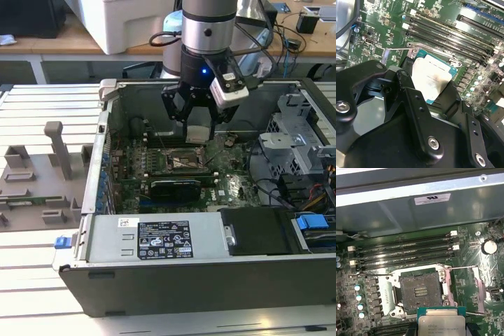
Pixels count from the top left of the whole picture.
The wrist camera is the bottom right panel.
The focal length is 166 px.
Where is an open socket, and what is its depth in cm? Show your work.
Pixel: (421, 292)
Opposite edges: (392, 295), (450, 286)
Size in the image = sqrt((450 - 392)**2 + (295 - 286)**2) = 59 px
True size ~ 8.7 cm
Depth = focal length * true size / size in the image = 166 * 8.7 / 59 = 24.5 cm
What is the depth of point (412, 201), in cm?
14.0
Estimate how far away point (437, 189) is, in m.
0.103
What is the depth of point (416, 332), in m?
0.145
